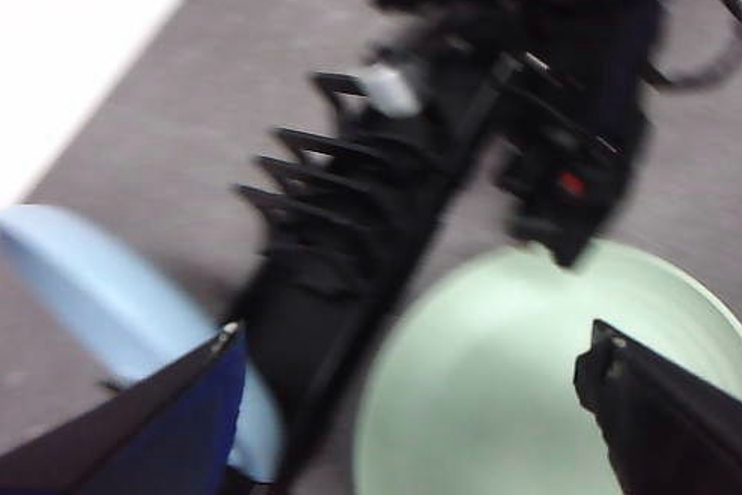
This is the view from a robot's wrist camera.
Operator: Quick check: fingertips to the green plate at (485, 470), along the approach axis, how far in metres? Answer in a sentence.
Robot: Moving straight along its axis, the tool tip reaches the level of the green plate at (485, 470) after 0.170 metres.
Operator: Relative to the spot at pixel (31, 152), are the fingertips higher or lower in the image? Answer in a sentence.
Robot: The fingertips are lower in the image.
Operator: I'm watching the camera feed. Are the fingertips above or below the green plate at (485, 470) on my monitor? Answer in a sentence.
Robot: The fingertips appear above the green plate at (485, 470) in the image.
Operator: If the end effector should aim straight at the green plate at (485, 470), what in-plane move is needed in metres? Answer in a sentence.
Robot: Lining the jaws up with the green plate at (485, 470) requires a translation of 0.035 metres to the right and 0.180 metres down.
